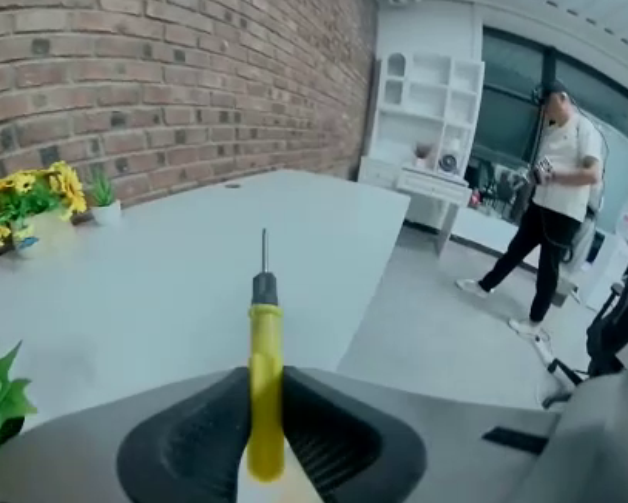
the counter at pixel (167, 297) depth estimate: 25 centimetres
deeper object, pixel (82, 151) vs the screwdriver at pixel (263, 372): pixel (82, 151)
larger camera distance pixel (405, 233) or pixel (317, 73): pixel (405, 233)
